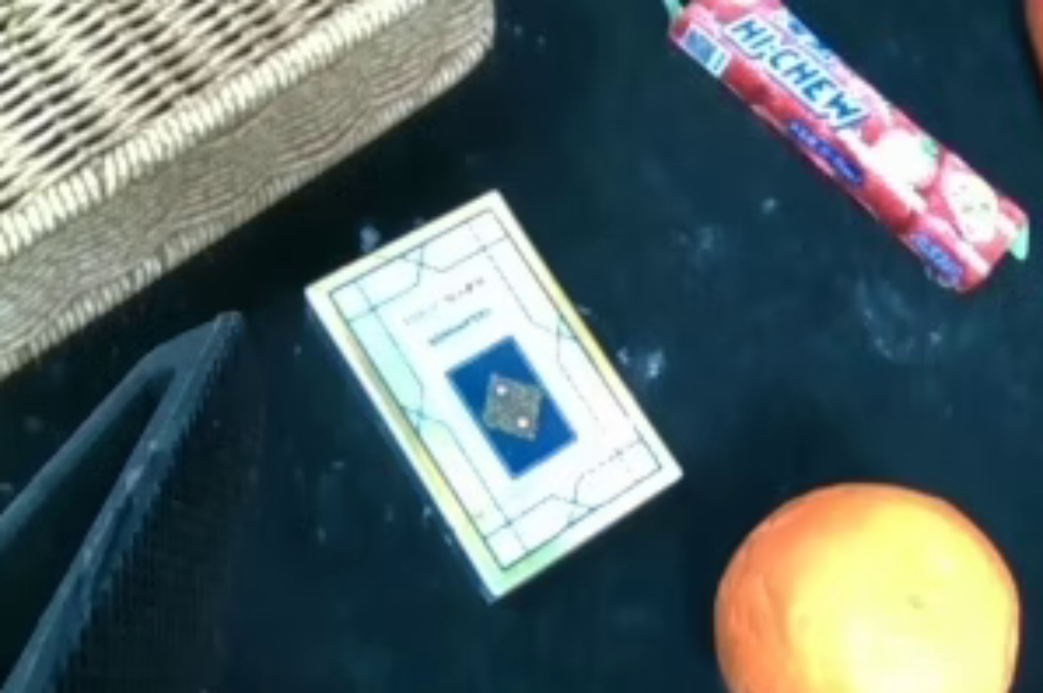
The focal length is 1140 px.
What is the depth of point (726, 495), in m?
0.32
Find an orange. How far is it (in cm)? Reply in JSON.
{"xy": [866, 603], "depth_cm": 25.2}
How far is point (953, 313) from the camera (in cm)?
35.3
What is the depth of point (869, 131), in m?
0.34
